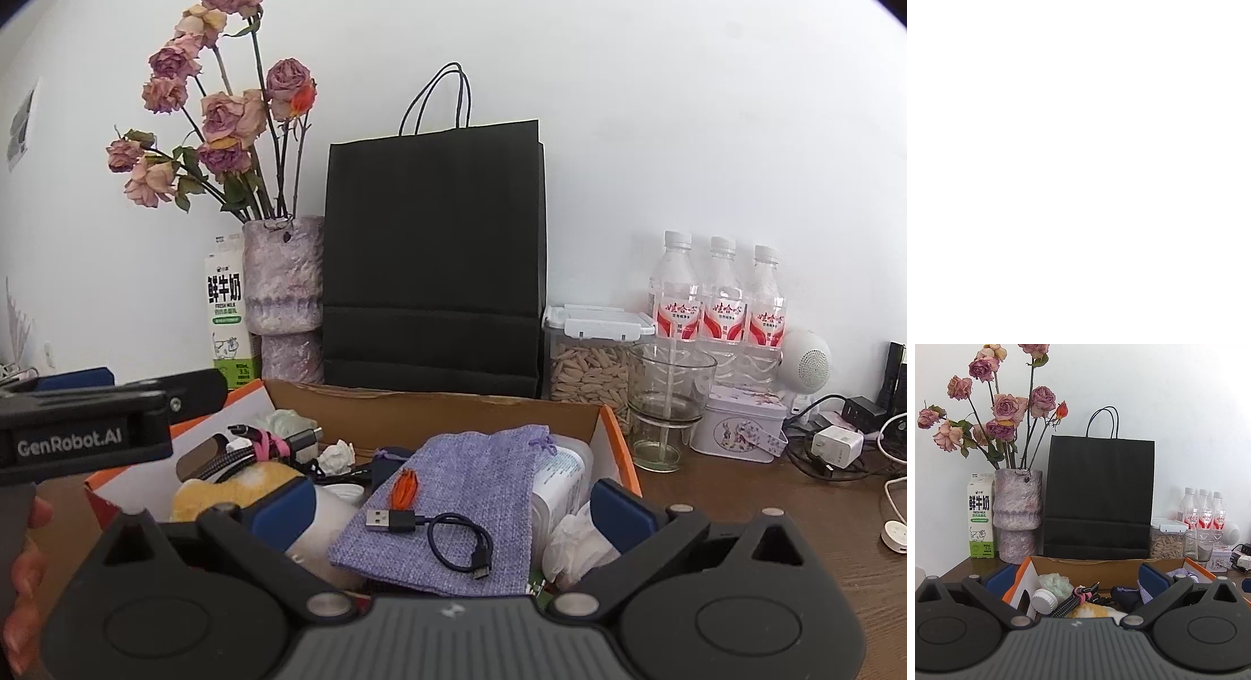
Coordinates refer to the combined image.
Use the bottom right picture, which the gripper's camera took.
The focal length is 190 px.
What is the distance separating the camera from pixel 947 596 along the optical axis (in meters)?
0.062

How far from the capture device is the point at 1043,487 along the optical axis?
19.85 inches

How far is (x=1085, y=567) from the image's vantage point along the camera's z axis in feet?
1.152

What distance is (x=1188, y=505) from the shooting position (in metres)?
0.513

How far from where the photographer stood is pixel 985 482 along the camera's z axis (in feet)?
1.515

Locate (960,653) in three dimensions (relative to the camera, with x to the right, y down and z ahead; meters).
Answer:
(-0.034, 0.040, 0.035)

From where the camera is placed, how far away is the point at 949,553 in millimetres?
576

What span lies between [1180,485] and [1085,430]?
33.7 cm

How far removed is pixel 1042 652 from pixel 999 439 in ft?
1.430

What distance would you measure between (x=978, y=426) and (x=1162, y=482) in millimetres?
552

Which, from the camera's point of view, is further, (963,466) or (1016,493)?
(963,466)

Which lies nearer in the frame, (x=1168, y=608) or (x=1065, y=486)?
(x=1168, y=608)

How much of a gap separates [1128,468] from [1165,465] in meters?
0.187

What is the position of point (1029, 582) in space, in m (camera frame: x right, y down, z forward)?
(-0.087, 0.115, 0.291)

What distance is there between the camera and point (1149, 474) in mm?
426

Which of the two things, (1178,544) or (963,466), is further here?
(963,466)

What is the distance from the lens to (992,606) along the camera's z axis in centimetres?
6.3
